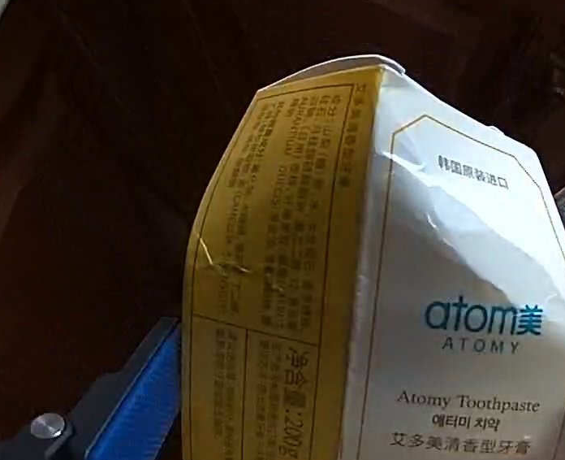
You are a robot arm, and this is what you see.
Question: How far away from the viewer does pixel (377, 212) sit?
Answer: 3.7 in, roughly.

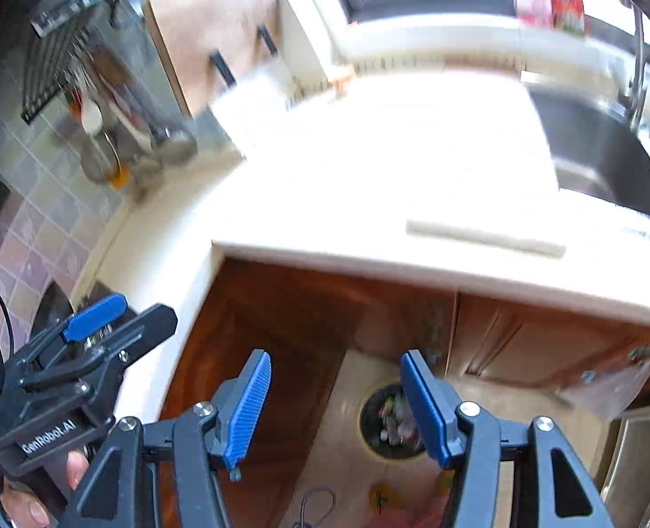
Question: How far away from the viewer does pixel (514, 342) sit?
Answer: 13.8 in, roughly.

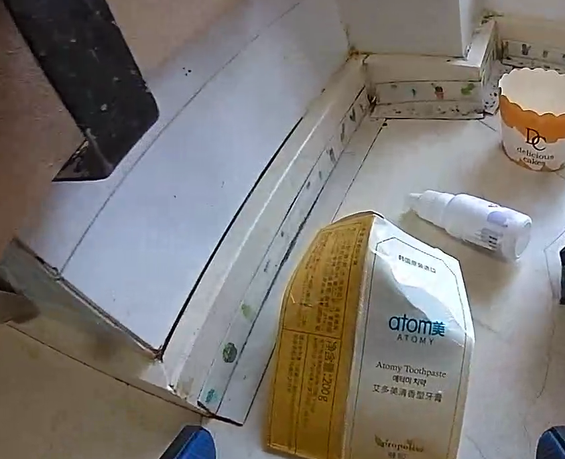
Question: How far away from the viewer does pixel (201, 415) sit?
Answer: 7.2 in, roughly.

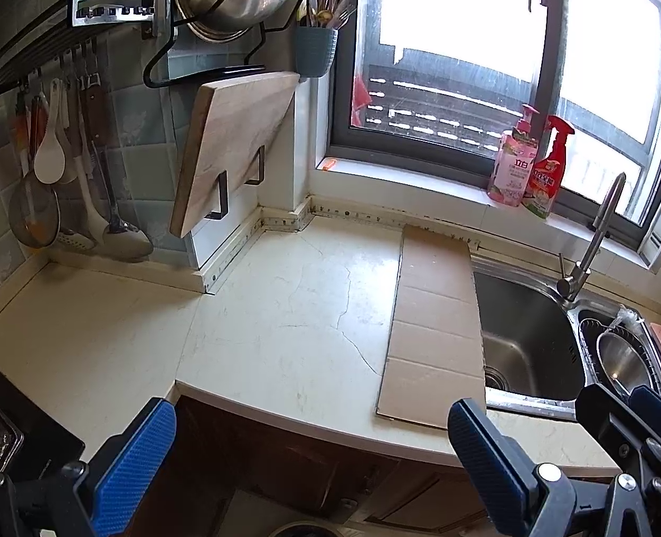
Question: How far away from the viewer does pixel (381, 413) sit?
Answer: 15.1 in, roughly.

